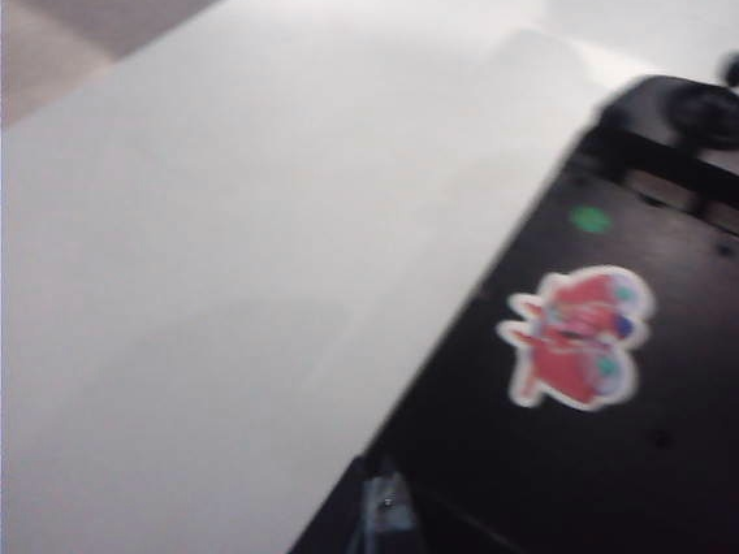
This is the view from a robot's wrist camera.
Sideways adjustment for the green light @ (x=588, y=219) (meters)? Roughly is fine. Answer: About 0.06 m right.
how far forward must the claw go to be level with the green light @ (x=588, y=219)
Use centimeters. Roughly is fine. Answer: 9 cm from the fingertips.
